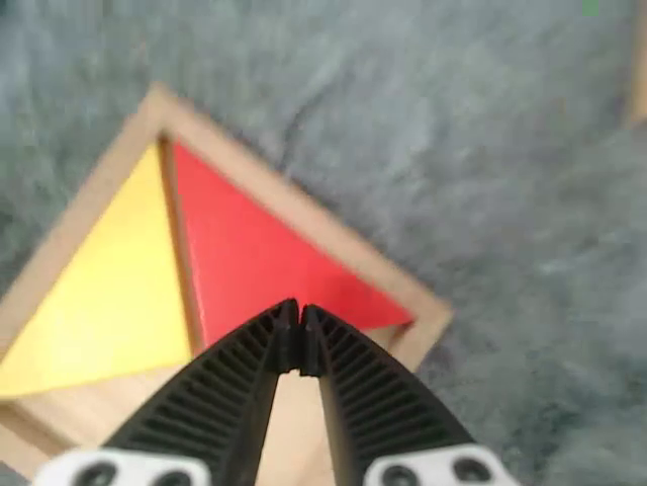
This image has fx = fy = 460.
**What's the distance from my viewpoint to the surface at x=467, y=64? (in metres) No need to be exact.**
0.16 m.

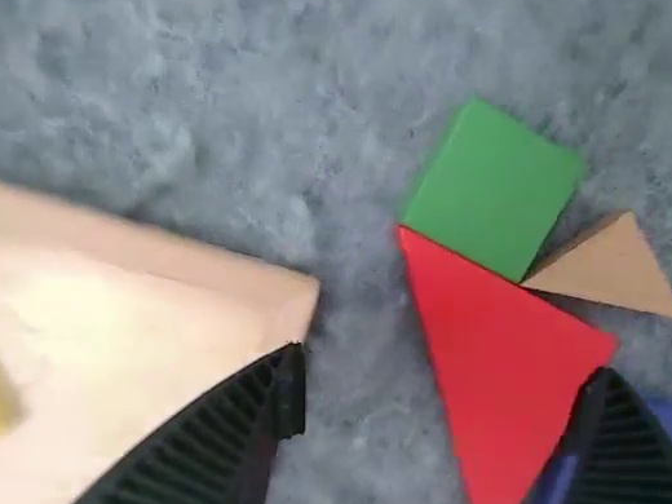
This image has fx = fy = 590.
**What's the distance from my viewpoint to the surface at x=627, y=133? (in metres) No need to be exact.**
0.16 m.

